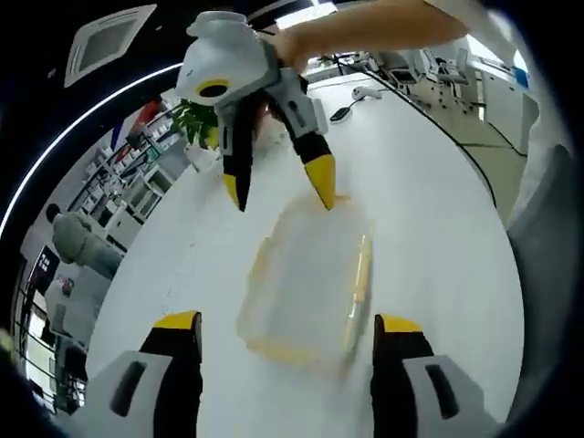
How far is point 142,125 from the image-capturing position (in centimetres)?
302.5

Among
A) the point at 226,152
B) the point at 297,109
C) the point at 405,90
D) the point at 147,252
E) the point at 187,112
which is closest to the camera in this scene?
the point at 297,109

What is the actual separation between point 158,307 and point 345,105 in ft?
2.960

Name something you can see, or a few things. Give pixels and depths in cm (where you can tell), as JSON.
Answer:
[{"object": "clear box", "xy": [306, 283]}, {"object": "yellow latch", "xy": [359, 287], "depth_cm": 21.5}, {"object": "white table", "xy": [429, 228], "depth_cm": 21.6}]

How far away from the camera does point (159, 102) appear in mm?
4515

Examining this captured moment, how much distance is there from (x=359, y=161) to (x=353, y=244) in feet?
0.665

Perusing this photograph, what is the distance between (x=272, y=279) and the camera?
0.904ft

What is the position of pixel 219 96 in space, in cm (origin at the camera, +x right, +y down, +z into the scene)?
(-5.7, -10.5, 12.4)

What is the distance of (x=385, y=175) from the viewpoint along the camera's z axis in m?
0.315

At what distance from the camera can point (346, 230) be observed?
0.277 meters

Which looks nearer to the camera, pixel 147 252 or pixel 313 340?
pixel 313 340

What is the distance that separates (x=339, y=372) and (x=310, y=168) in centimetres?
20.8

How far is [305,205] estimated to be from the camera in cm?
35.0

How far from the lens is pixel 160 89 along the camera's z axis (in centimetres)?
427.3

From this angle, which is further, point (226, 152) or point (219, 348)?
point (219, 348)

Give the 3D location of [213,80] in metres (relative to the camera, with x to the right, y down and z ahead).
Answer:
(-0.053, -0.102, 0.100)

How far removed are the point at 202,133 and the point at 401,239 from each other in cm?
53.1

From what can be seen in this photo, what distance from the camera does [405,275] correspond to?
0.197m
